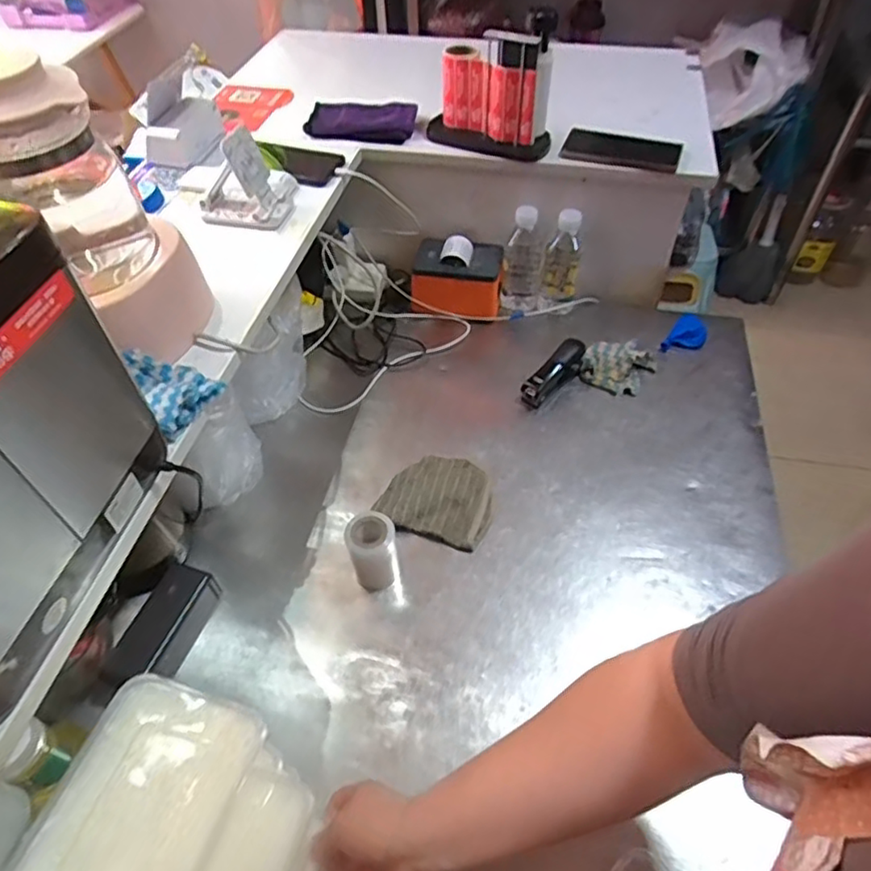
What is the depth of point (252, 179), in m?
0.713
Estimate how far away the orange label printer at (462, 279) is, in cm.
96.9
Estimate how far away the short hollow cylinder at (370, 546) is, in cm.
67.6
